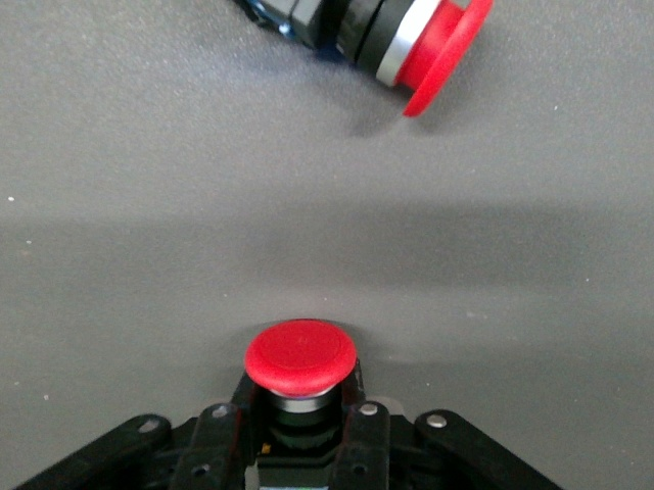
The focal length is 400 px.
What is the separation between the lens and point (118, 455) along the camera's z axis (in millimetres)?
98

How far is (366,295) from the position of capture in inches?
6.07

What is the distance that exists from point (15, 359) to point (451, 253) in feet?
0.607

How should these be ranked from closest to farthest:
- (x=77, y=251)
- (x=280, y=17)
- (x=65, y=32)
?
(x=280, y=17) → (x=65, y=32) → (x=77, y=251)

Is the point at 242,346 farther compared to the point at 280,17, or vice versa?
the point at 242,346

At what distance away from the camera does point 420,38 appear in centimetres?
10.1

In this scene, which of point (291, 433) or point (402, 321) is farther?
point (402, 321)

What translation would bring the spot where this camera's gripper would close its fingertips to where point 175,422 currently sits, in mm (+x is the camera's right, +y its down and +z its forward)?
(-58, 14, 10)

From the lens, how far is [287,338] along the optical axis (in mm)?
144

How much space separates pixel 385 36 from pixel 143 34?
0.082 meters

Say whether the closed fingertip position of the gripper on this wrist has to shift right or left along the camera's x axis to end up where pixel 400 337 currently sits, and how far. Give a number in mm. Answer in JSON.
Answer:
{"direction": "right", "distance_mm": 38}

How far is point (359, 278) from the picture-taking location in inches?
5.99

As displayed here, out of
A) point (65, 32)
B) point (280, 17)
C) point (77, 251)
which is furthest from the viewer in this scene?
point (77, 251)

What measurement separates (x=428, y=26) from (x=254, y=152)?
6.9 centimetres

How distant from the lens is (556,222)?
0.144 metres

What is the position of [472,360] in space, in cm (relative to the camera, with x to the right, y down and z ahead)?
(5.8, 4.6, 16.1)

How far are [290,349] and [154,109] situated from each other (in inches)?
3.77

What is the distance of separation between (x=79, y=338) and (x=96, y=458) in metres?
0.082

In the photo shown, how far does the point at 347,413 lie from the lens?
0.387 feet

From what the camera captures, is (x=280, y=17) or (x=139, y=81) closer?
(x=280, y=17)

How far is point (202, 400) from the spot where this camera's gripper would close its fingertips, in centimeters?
4.5

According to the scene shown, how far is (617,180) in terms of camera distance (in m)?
0.139

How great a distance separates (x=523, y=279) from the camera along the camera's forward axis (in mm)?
151

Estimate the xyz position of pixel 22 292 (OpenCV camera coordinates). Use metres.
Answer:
(-0.123, 0.017, 0.157)

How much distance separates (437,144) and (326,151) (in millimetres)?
39

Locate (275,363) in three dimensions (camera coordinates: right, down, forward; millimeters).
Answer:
(-18, 38, 132)
